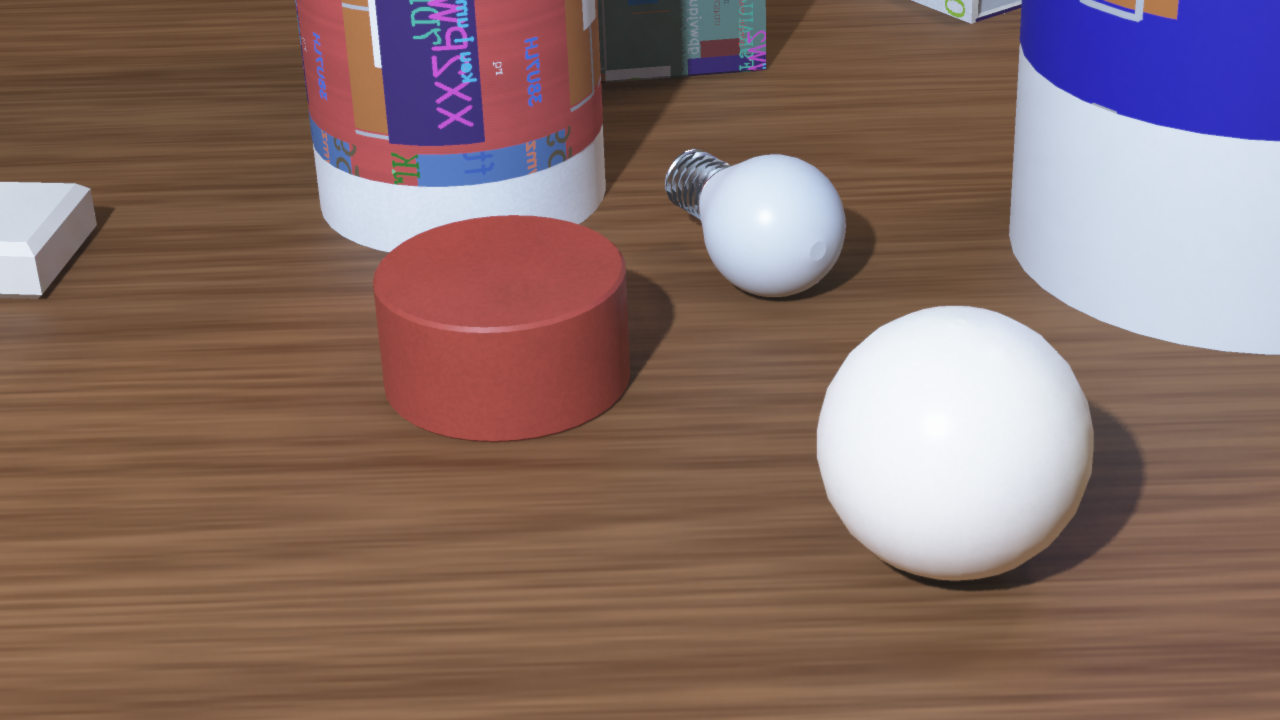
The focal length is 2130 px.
Prompt: What's the distance to the ball at (955, 443) from the camera position? Give it in m.
Response: Roughly 0.291 m from the viewpoint.

Prompt: depth of the cylinder at (503, 327)
Give it in m.
Response: It's roughly 0.343 m from the lens.

Prompt: Give me the range from the camera to the surface at (1009, 160). Give it in m.
Response: Estimated at 0.443 m.

Prompt: dist the ball at (955, 443) to the cylinder at (503, 327)? Give it in m.
Response: approx 0.085 m

Prompt: how far away is the bulb at (762, 218) from the surface at (1009, 160)
Give it in m.
Response: Best guess: 0.087 m.

Prompt: Distance, the surface at (385, 4) to the surface at (298, 132)? Give it in m.
Response: Just about 0.086 m.

